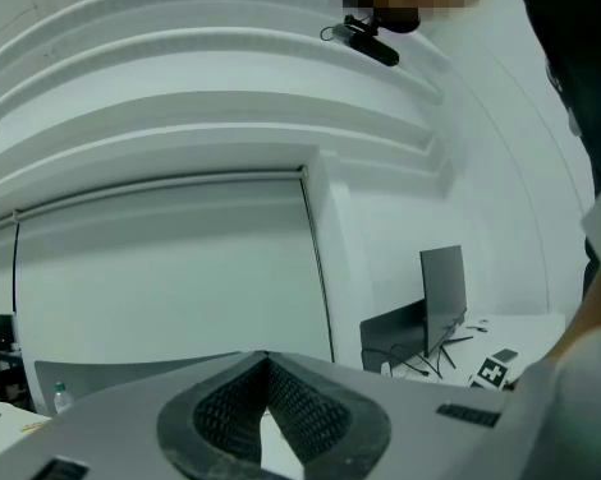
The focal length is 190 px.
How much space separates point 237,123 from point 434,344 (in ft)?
4.001

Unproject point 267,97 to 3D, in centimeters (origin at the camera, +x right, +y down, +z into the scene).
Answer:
(-12.7, -66.3, 78.6)

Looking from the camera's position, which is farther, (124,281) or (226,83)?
(226,83)

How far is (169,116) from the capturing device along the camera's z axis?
27.06 inches

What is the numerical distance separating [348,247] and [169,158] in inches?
33.94

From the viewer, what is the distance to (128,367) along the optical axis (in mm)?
352

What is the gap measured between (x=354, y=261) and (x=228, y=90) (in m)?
0.912

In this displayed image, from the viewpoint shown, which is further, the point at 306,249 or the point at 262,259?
the point at 306,249

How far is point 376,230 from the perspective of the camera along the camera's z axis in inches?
36.10

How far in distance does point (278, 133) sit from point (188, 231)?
61.3 cm

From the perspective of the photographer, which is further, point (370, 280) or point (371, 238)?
point (371, 238)

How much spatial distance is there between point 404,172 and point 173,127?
128.0cm

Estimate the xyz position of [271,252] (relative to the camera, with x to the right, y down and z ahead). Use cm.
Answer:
(-13.5, 5.7, 89.9)

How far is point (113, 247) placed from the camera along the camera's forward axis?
63.0 centimetres

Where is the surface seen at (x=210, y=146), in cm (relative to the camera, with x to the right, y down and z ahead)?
(-36.5, -40.8, 72.2)

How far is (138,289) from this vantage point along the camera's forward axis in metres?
0.633

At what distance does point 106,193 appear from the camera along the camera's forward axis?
65.0cm

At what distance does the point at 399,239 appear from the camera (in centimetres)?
96.6

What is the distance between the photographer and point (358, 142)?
1048 millimetres

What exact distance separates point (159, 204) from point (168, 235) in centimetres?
16.7

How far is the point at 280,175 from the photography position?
3.298ft
